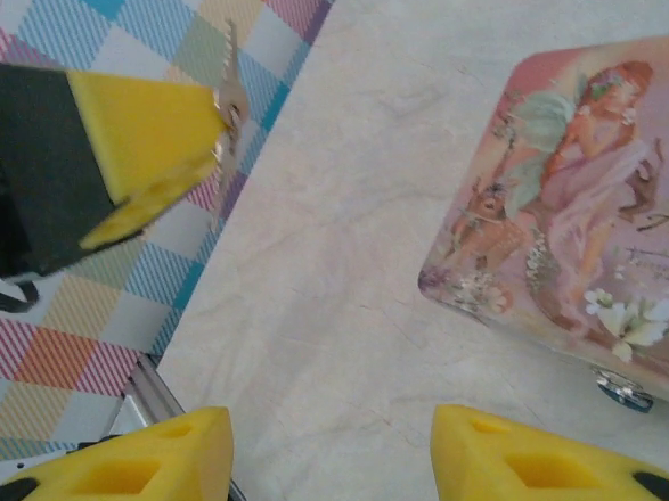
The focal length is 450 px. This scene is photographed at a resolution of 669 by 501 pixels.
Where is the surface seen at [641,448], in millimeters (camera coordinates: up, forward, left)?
(-111, 252, -172)

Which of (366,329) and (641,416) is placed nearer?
(641,416)

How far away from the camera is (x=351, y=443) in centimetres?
38.5

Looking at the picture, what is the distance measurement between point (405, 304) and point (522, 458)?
0.334 meters

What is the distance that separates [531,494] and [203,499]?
0.052 meters

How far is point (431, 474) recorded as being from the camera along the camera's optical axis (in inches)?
12.88

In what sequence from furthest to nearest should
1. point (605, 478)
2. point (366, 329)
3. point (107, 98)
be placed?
point (366, 329), point (107, 98), point (605, 478)

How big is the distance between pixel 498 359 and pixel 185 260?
0.568 metres

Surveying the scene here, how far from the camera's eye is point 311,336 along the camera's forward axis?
0.470 meters

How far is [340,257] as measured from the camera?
19.15 inches

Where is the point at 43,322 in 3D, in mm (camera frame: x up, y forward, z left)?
(-106, 636, 425)

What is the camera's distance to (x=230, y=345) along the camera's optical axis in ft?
1.858

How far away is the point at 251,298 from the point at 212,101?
1.520ft

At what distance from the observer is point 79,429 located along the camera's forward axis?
69.8cm

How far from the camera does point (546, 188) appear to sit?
0.844 feet

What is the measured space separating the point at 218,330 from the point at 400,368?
305 mm

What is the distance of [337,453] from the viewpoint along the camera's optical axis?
390 millimetres

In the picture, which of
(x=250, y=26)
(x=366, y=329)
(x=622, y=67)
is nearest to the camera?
(x=622, y=67)

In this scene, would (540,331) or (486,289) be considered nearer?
(540,331)

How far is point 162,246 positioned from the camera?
2.367 ft

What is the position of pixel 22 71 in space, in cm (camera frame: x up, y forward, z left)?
(4.6, 11.2, 7.9)

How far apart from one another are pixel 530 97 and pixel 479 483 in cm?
27.8

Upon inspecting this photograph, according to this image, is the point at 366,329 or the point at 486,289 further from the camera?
the point at 366,329
